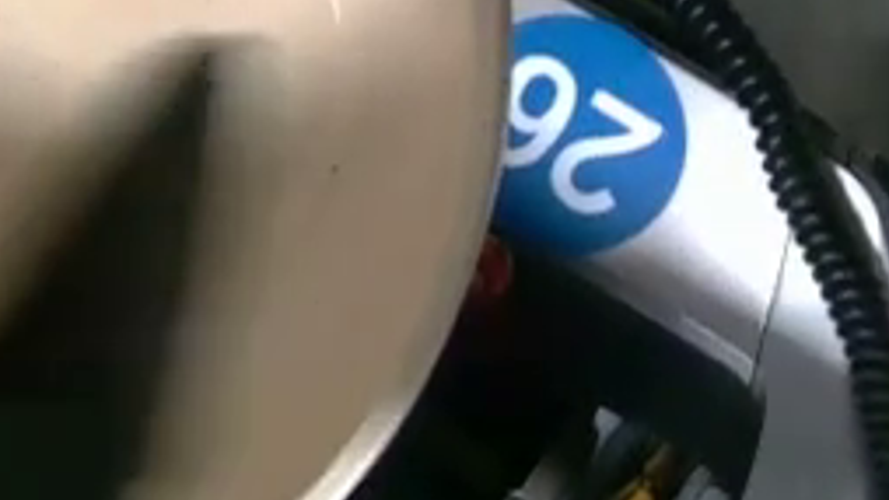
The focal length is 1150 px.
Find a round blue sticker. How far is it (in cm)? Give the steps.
Position in the image: (600, 127)
Edge pixels: (581, 253), (608, 24)
Span in the image = sqrt((608 - 581)**2 + (253 - 24)**2) = 231 px
True span ~ 9.8 cm
Depth = focal length * true span / span in the image = 1150 * 9.8 / 231 = 48.8 cm
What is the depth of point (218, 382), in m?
0.146
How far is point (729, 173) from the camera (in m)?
0.460
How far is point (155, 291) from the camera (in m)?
0.154
